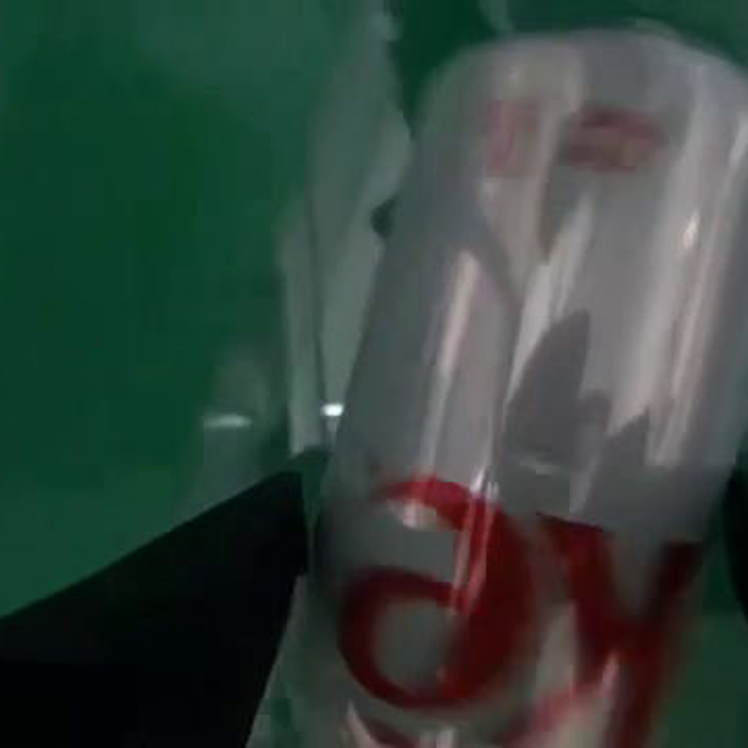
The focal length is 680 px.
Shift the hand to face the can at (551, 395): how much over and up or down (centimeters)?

right 0.4 cm and up 2.2 cm

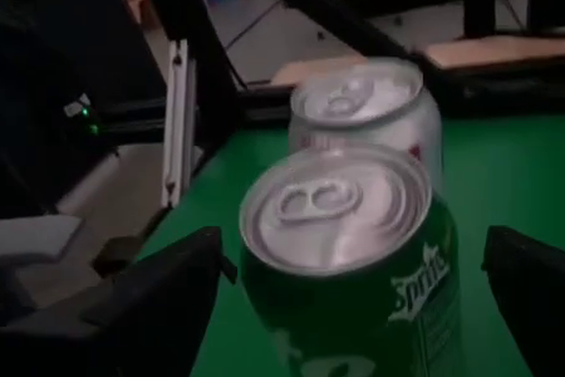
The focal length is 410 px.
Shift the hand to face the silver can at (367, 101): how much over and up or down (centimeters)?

right 1.2 cm and up 2.6 cm

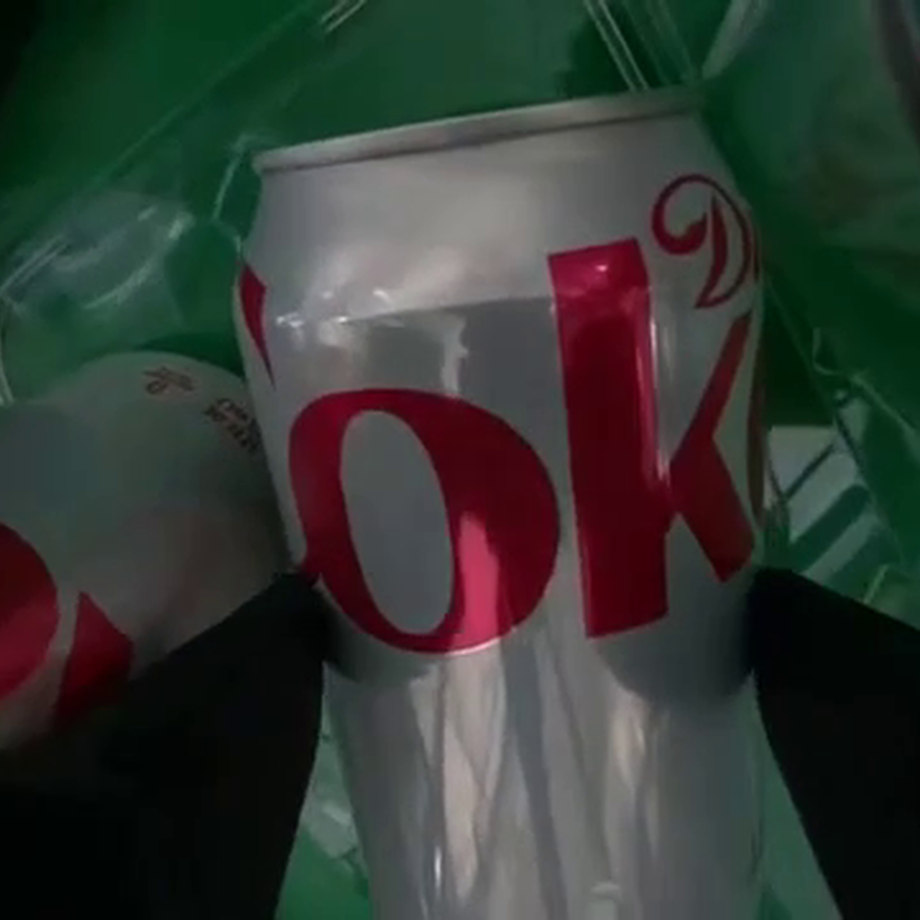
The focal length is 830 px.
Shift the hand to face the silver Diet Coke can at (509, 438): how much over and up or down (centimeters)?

left 0.4 cm and up 3.0 cm

